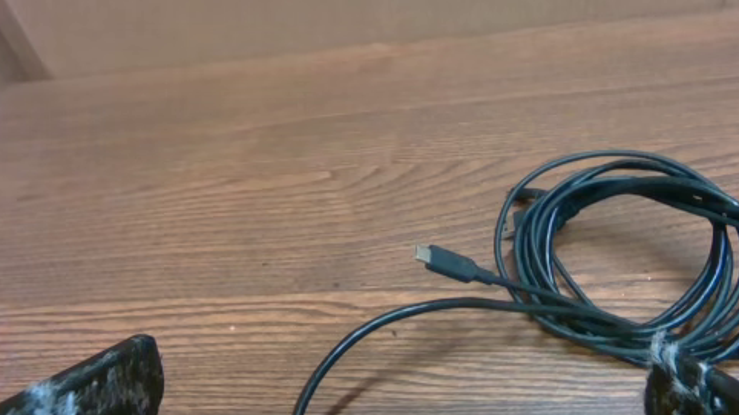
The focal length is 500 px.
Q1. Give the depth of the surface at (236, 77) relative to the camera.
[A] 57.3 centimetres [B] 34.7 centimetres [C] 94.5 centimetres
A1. A

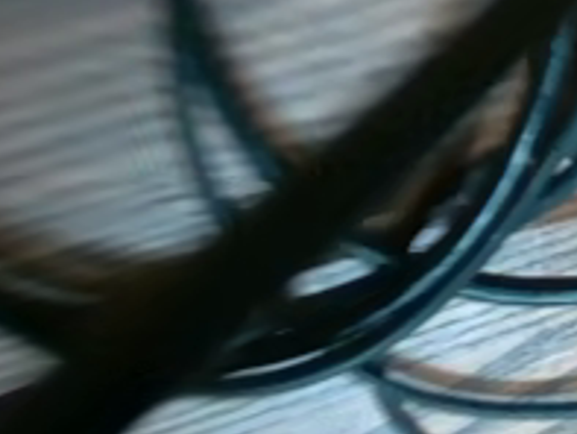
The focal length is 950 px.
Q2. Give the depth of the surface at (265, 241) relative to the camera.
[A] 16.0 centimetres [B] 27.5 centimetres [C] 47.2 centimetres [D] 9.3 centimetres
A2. A

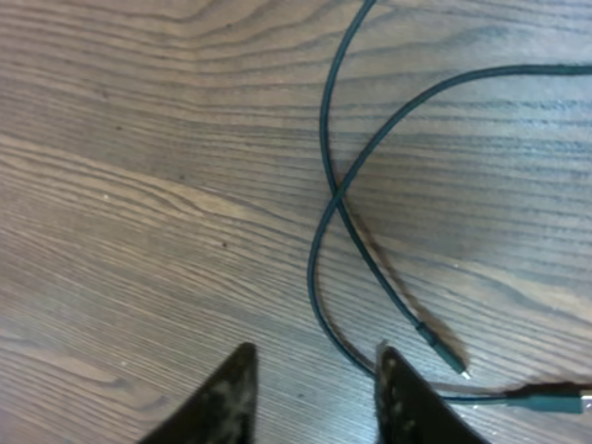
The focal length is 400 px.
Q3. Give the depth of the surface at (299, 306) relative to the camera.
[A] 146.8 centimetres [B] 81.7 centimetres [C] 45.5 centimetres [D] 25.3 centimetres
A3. D

